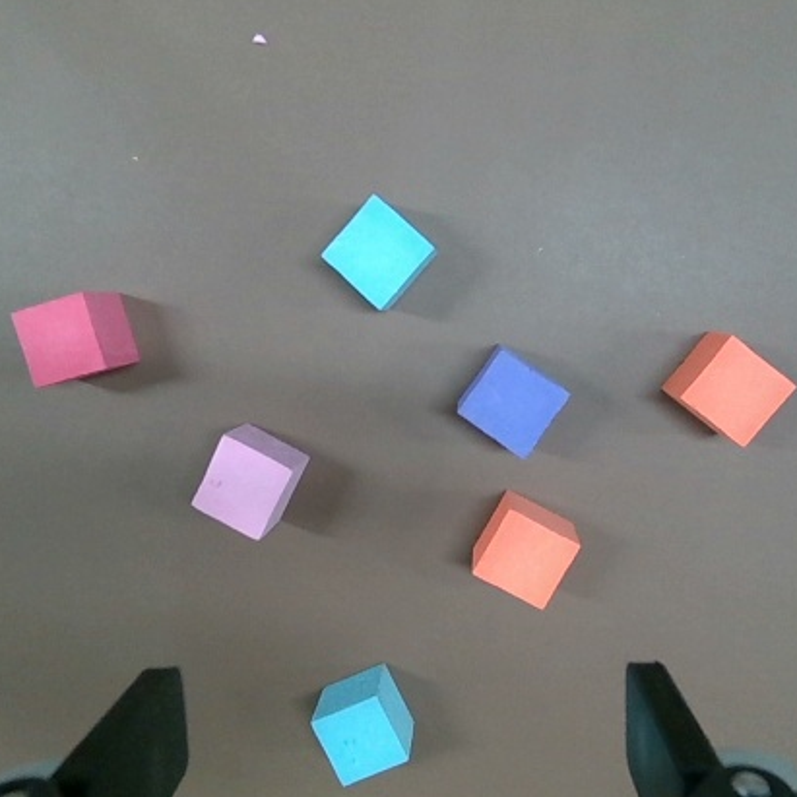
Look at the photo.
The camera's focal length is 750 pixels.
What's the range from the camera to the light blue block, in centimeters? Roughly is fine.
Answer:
59 centimetres.
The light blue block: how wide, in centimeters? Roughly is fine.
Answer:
7 centimetres.
